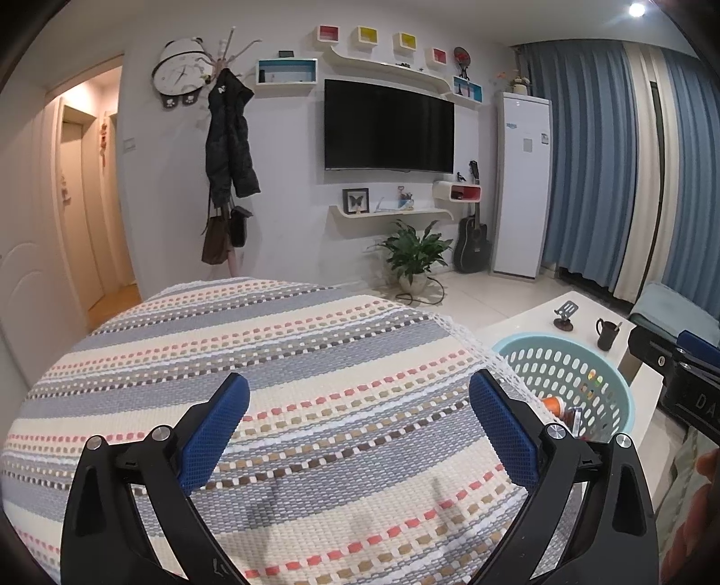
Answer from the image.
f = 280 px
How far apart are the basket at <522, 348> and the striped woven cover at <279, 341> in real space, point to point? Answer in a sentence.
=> I get 15.8 inches.
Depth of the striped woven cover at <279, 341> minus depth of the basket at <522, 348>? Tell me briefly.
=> Approximately -4.8 inches.
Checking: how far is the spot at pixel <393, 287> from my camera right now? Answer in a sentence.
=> The depth is 84.6 inches.
